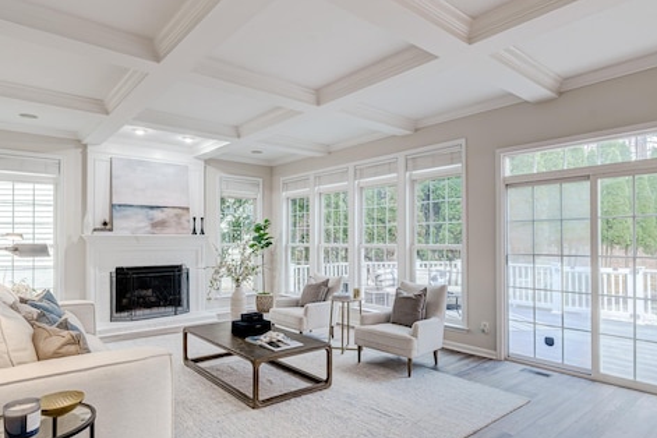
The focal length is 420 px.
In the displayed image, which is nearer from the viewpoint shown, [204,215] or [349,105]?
[349,105]

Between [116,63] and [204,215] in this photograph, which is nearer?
[116,63]

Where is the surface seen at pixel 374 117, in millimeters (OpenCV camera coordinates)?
(520, -1154, 4837)

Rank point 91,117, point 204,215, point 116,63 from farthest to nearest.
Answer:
point 204,215 → point 91,117 → point 116,63

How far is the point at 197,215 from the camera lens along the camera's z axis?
6.65 metres

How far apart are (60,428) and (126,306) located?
4560 mm

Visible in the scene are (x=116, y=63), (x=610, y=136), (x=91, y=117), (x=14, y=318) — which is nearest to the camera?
(x=14, y=318)

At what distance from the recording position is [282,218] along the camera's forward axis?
296 inches

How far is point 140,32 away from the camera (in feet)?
9.99

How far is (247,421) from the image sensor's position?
2.89 m

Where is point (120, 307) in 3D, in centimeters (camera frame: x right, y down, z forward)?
(-293, 125, 574)

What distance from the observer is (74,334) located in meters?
2.27

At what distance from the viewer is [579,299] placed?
13.3ft

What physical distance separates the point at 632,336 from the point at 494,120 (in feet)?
7.96

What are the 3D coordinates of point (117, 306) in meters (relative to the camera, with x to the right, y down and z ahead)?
(-2.96, 1.23, 5.71)

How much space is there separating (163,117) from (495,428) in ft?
15.0

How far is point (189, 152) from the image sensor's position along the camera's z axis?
655cm

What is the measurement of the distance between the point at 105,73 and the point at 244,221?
3.91m

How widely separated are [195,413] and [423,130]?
4036mm

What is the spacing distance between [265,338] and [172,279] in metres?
3.23

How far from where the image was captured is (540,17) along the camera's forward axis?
105 inches

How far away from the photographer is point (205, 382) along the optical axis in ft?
12.0

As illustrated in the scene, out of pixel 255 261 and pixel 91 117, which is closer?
pixel 91 117
